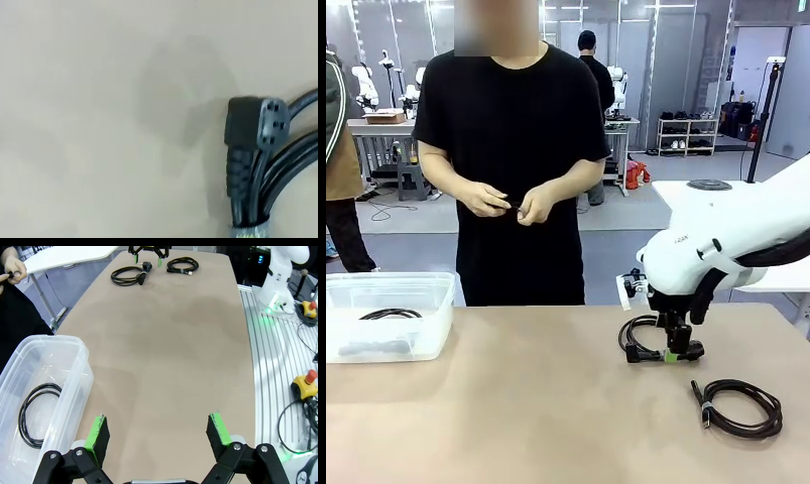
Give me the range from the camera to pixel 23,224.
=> Roughly 191 mm.
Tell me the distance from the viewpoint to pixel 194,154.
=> Roughly 179 mm from the viewpoint.
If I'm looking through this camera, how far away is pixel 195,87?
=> That's 173 mm.
